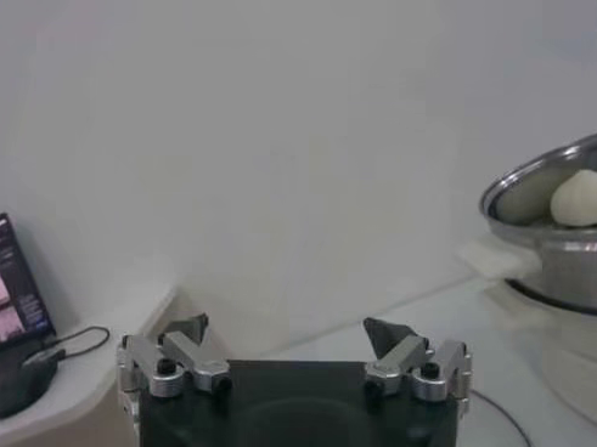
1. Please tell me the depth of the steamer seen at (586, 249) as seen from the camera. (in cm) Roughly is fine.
31 centimeters.
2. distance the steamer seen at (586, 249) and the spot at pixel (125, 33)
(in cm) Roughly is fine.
69 centimeters.
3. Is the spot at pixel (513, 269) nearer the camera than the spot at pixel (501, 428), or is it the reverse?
The spot at pixel (513, 269).
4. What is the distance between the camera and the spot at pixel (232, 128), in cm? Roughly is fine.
68 centimeters.
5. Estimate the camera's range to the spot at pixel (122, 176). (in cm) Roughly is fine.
70 centimeters.
